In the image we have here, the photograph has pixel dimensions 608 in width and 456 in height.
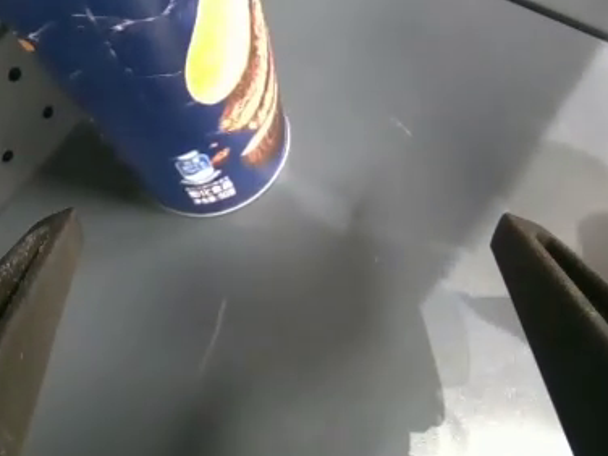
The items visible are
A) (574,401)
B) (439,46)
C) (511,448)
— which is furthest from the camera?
(439,46)

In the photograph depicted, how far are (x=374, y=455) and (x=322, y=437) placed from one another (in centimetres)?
1.8

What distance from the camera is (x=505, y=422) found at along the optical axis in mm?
177

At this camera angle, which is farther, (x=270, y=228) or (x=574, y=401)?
(x=270, y=228)

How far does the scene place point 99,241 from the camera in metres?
0.205

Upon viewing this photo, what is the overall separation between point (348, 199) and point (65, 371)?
0.412 ft

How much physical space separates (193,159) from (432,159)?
0.322ft

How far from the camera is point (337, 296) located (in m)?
0.195

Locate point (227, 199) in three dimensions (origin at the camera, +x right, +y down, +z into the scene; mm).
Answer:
(-29, -11, 199)

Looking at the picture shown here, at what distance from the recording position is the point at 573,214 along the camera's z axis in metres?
0.205

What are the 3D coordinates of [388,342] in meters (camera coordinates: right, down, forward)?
(0.029, 0.040, 0.188)

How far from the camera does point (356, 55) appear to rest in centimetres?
23.7

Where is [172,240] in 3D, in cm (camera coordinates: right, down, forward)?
(-5.2, 0.5, 20.5)

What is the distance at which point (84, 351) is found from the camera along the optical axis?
0.189 m

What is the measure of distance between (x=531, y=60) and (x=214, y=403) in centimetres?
18.7

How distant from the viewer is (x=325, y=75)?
0.768 ft

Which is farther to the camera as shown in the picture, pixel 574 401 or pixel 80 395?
pixel 80 395

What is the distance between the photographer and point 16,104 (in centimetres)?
19.5

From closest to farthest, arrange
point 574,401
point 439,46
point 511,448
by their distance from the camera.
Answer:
point 574,401 < point 511,448 < point 439,46

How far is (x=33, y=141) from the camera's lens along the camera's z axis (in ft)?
0.690

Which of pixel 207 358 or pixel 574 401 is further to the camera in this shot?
pixel 207 358

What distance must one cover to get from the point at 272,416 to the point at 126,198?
105 mm

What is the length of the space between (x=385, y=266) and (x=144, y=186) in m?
0.094
